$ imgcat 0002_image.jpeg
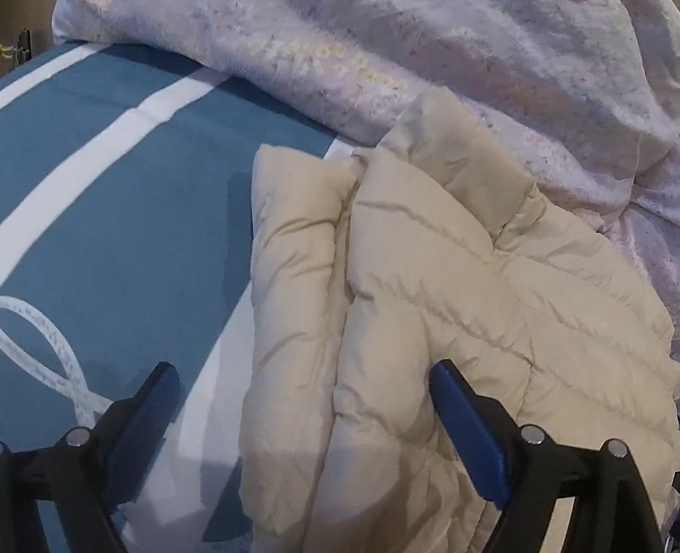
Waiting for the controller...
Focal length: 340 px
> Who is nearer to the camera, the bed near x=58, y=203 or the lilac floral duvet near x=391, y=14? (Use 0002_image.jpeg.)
bed
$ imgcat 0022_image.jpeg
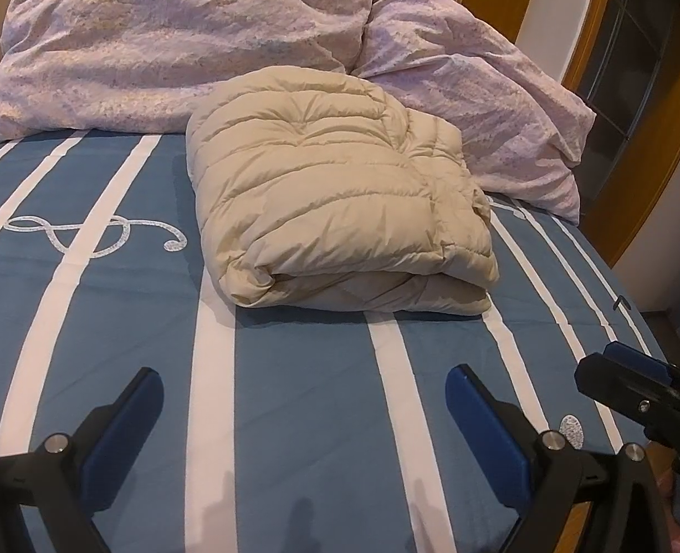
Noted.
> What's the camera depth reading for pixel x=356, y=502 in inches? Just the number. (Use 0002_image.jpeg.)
3.4
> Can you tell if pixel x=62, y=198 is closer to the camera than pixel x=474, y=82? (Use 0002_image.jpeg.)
Yes
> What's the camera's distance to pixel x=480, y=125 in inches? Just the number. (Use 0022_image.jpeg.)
19.8
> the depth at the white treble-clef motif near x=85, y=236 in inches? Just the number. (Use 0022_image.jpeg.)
9.3
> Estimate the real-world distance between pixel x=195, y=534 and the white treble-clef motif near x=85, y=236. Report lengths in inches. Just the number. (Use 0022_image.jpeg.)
9.9
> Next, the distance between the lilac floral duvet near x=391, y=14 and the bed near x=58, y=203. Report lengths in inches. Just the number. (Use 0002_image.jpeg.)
9.6
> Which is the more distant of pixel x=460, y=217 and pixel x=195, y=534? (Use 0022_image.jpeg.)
pixel x=460, y=217
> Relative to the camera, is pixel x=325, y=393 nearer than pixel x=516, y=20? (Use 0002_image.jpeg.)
Yes
